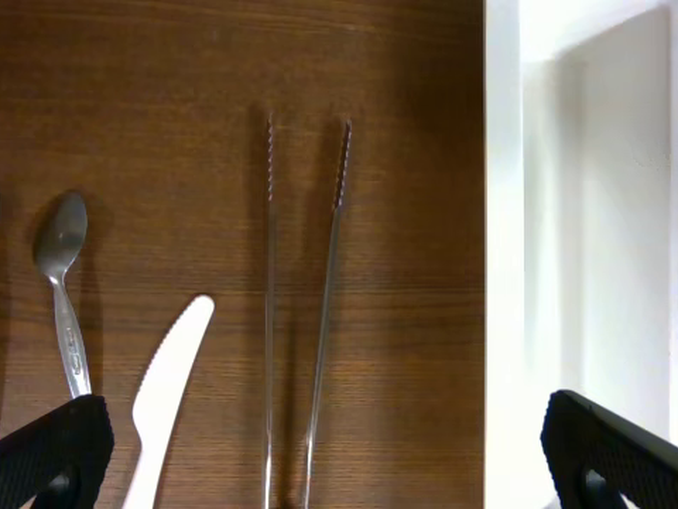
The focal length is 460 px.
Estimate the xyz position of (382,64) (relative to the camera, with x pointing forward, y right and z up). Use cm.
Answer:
(25.1, 2.3, 10.4)

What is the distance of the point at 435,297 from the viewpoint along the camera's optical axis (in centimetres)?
25.3

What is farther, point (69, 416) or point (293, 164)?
point (293, 164)

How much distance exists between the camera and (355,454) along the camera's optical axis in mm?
247

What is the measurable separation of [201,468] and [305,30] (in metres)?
0.240

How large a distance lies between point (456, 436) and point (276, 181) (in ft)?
0.559

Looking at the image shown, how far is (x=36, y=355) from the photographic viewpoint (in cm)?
22.9

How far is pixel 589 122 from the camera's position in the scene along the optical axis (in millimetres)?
255

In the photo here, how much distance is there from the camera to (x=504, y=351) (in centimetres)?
20.3

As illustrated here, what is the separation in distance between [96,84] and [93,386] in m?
0.157

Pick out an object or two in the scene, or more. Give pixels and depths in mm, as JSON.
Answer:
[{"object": "white knife", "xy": [167, 373], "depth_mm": 236}]

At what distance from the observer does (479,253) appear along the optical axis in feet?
0.839

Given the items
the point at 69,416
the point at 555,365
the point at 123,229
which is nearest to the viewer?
the point at 69,416

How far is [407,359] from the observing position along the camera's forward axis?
251mm

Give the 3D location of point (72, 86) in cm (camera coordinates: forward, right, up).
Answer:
(23.4, -13.8, 8.7)

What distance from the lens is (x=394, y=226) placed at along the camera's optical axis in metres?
0.251

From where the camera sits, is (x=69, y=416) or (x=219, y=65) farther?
(x=219, y=65)

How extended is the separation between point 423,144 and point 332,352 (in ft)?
0.405
